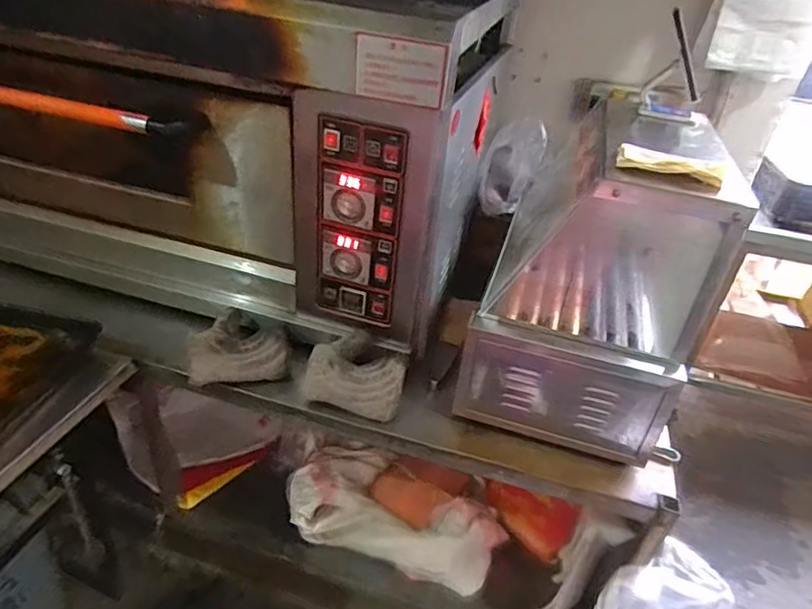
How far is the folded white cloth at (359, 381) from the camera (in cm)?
101.2
